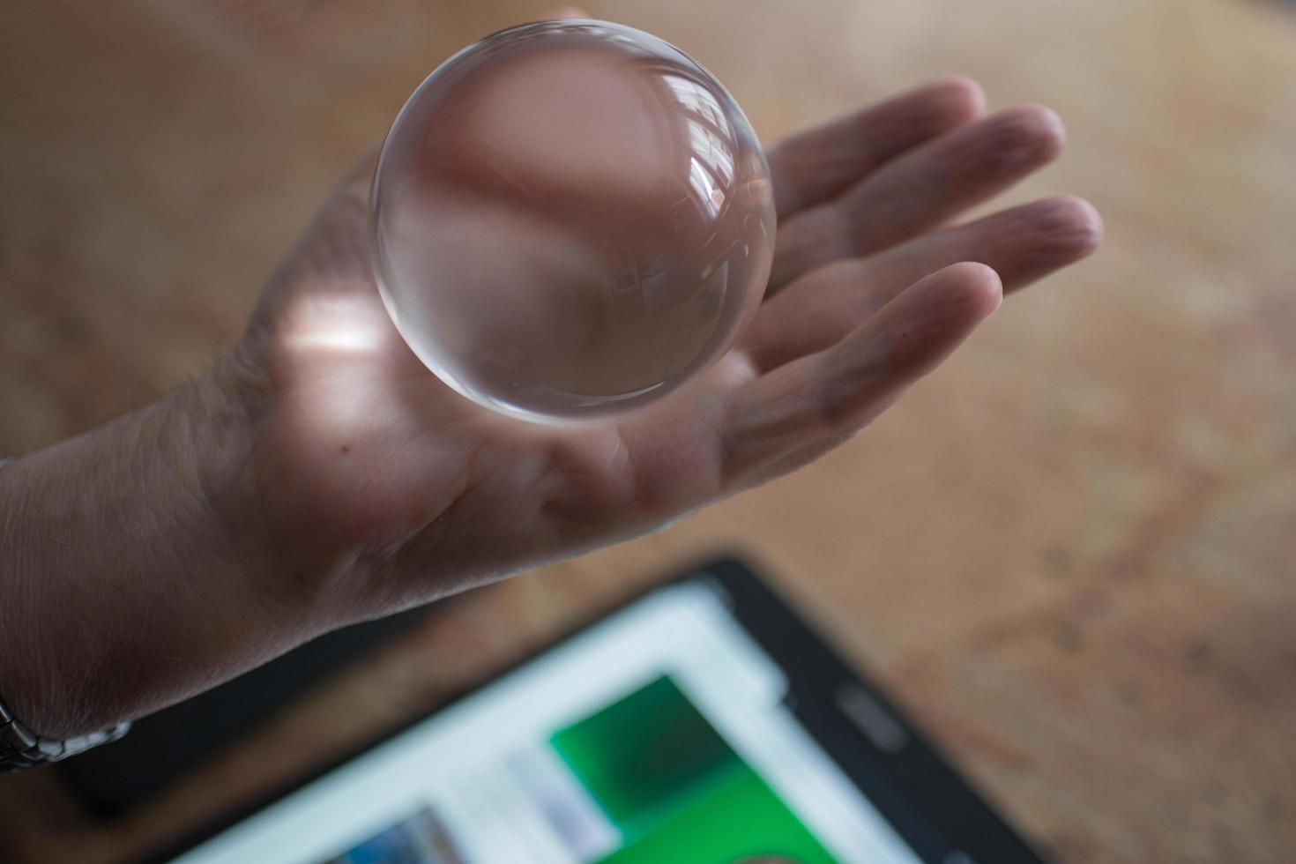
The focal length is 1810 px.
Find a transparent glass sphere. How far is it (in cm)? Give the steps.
Location: (572, 219)
Edge pixels: (385, 301), (755, 137)
Apparent size = √((755 - 385)² + (301 - 137)²) = 405 px
Real size ≈ 7.6 cm
Distance from the camera = focal length · real size / apparent size = 1810 · 7.6 / 405 = 34.0 cm
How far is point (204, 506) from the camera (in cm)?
37.7
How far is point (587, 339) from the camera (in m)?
0.341
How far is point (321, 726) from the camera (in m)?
0.443
